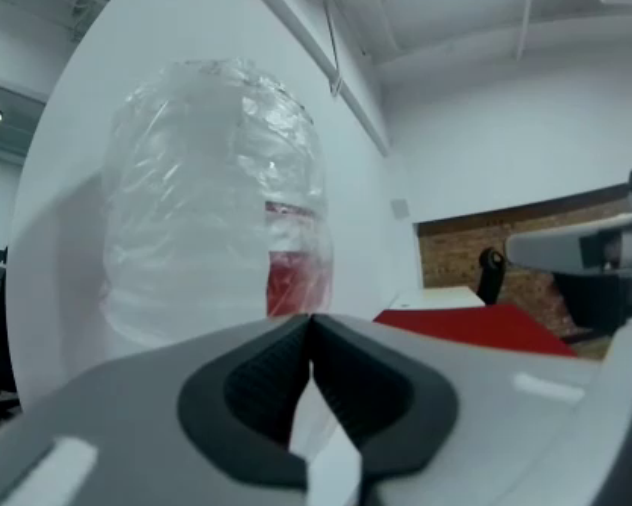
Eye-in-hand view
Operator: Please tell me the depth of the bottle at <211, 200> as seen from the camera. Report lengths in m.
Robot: 0.175 m
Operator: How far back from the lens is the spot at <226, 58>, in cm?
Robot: 40.9 cm
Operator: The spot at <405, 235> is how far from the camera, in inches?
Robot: 86.5 in
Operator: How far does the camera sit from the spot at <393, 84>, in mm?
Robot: 2123 mm
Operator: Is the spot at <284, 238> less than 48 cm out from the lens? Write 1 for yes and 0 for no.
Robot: 1
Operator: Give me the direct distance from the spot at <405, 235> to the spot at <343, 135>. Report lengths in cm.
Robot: 139.3 cm
